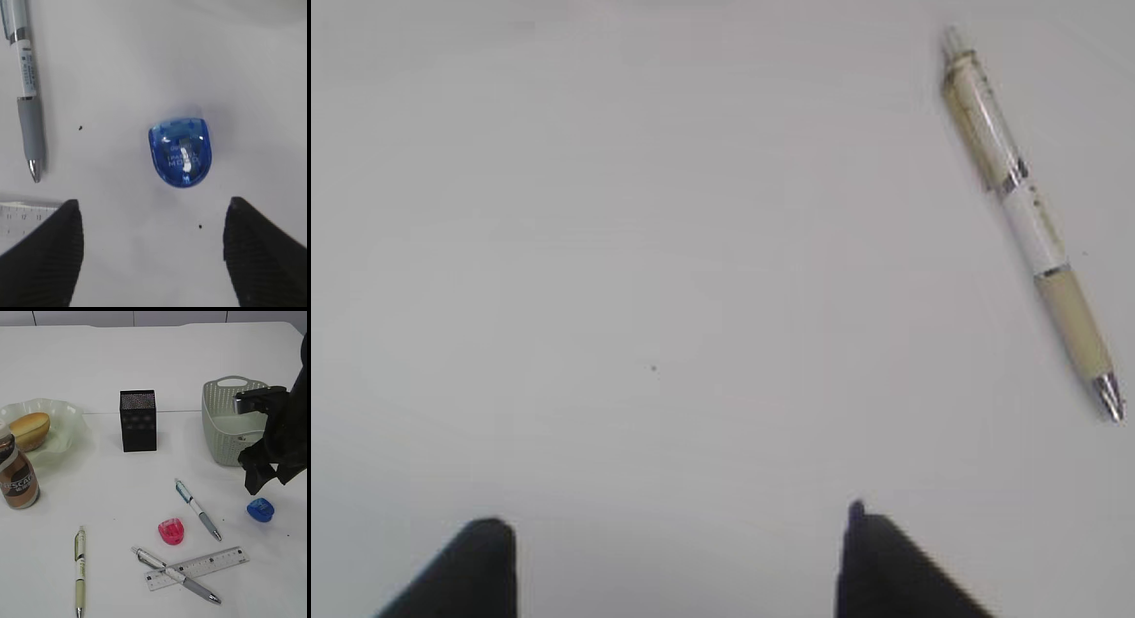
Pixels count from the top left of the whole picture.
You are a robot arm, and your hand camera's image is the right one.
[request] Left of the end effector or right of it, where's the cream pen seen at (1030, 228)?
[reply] Right.
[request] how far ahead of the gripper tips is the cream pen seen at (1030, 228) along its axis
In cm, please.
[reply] 22.2 centimetres.
